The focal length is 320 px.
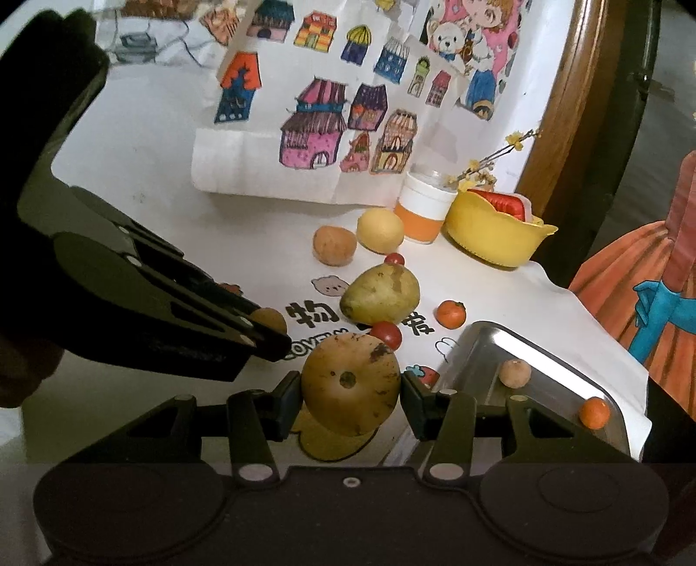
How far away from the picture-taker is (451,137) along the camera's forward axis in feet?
1.619

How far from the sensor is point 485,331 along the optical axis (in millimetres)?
314

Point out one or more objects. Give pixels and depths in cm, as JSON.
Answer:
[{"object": "larger tan striped fruit", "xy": [350, 383], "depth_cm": 13.2}, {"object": "shiny metal tray", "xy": [544, 362], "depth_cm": 29.6}, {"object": "small beige fruit", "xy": [514, 373], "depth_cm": 24.9}]

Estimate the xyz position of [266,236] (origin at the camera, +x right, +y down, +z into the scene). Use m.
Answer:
(-0.097, -0.073, 0.359)

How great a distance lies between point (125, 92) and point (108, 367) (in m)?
0.243

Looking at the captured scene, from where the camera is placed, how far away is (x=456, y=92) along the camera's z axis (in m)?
0.430

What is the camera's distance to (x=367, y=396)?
13.0 centimetres

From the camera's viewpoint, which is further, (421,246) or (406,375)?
(421,246)

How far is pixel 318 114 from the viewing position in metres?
0.327

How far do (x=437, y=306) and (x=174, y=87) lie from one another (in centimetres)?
35.6

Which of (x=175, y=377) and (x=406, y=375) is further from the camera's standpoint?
(x=175, y=377)

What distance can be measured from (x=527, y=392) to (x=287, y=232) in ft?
1.040

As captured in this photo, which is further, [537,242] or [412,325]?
[537,242]

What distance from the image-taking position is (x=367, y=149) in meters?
0.397

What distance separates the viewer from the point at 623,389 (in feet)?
1.033

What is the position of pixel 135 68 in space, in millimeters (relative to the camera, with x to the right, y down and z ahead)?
(-197, -212, 188)

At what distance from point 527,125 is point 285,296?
62.5cm

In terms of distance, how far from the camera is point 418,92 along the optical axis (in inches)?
15.46
